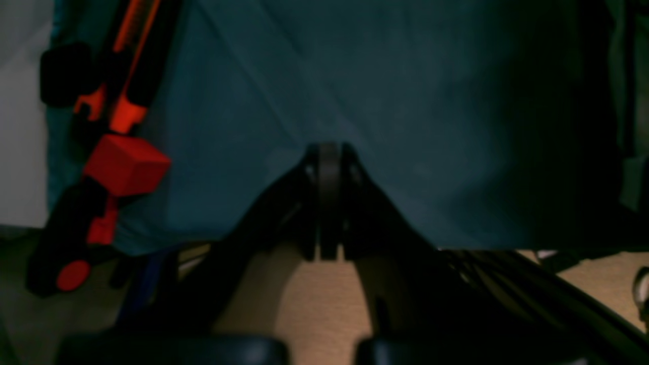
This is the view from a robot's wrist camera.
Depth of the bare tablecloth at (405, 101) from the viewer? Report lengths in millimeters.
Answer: 176
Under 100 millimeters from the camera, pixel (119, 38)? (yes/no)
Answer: No.
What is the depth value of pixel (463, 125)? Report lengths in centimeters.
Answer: 17.0
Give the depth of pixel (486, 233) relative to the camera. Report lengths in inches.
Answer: 6.8
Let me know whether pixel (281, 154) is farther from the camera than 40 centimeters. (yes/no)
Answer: No.
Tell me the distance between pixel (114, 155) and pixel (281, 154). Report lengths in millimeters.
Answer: 110
